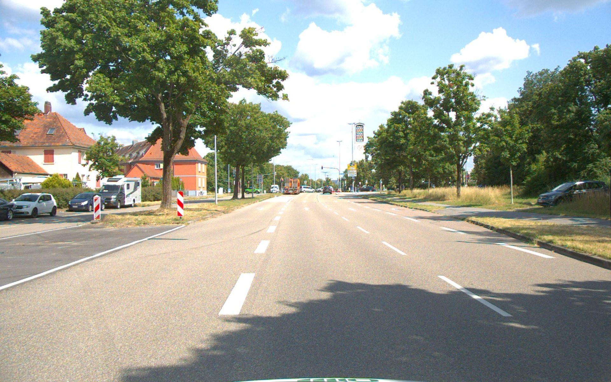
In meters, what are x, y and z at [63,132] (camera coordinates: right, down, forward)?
(-29.03, -6.18, 60.36)

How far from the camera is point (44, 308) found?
252 inches

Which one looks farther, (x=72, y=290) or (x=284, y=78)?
(x=284, y=78)

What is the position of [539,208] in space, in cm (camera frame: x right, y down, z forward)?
(1339, 115, 2998)

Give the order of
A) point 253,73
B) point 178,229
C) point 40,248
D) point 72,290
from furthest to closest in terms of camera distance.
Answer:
point 253,73, point 178,229, point 40,248, point 72,290

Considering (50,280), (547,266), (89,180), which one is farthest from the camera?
(89,180)

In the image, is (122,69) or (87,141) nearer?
(122,69)

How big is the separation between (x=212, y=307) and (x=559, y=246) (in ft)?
33.6

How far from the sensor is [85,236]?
54.6 feet

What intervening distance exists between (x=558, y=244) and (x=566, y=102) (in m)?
42.9

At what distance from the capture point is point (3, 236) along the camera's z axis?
17.9 meters

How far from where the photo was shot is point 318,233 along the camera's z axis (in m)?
17.2

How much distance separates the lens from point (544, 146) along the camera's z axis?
61.4 metres

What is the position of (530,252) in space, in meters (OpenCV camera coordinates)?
(5.41, 1.52, 12.65)

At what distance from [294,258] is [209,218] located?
14.8 metres

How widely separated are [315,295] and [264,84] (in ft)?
73.9

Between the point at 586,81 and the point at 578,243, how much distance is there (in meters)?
43.5

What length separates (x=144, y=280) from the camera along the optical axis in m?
8.37

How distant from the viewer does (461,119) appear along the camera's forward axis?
177 ft

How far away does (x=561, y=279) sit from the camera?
8983mm

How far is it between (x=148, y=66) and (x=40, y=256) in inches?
611

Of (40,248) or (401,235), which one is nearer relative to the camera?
(40,248)

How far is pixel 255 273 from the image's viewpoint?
9046mm
